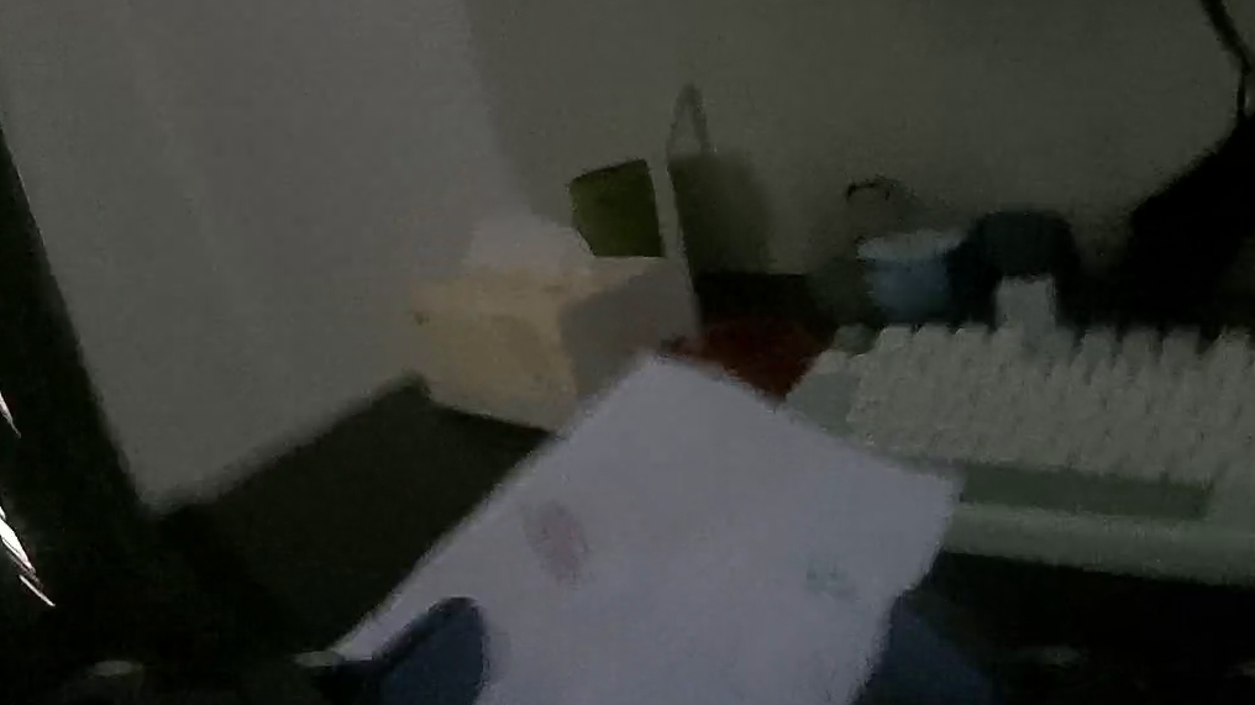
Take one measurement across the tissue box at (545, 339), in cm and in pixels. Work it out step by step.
Actual span ≈ 10.6 cm
Opposite edges: (517, 425), (579, 238)
Span in the image = √((579 - 517)² + (425 - 238)²) = 197 px
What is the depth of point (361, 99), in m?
0.779
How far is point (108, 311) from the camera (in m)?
1.005
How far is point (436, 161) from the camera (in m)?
0.782
